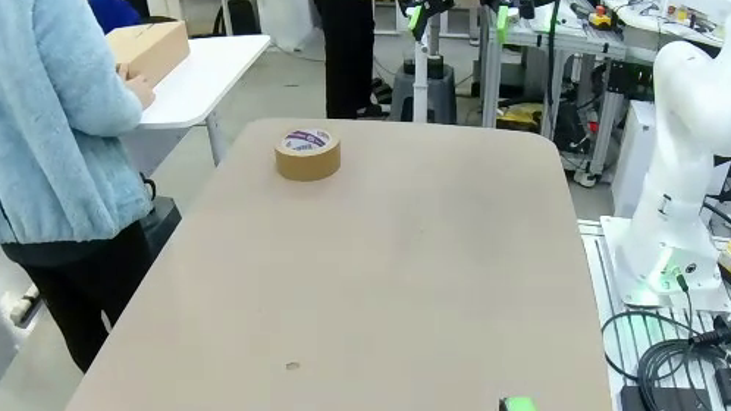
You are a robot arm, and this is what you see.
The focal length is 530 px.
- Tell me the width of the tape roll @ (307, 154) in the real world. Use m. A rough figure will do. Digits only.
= 0.11
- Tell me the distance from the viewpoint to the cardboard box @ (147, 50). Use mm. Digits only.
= 1218
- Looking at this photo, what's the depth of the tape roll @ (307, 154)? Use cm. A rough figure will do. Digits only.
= 84
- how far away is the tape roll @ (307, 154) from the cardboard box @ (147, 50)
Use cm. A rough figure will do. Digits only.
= 67
